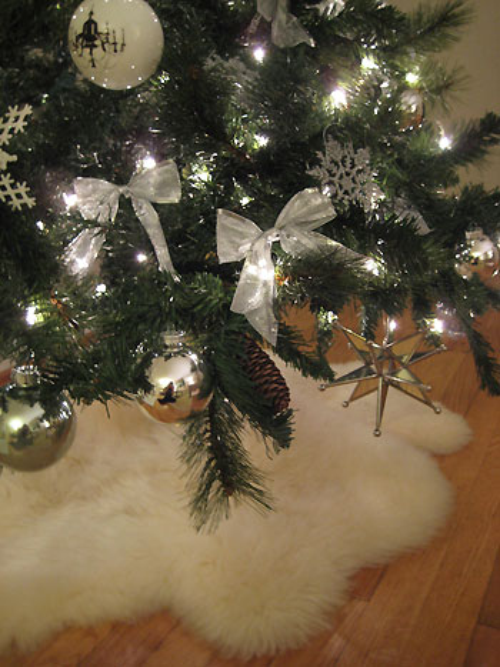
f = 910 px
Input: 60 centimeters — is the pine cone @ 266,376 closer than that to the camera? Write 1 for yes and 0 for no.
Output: 0
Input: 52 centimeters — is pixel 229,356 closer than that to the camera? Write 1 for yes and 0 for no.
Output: 0
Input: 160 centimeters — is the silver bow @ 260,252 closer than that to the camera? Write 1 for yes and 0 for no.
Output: 1
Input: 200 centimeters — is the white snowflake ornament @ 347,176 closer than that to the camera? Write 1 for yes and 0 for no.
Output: 1
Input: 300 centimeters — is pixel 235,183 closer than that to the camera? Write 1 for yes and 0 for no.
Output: 1
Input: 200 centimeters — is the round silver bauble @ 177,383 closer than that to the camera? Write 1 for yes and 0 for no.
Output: 1
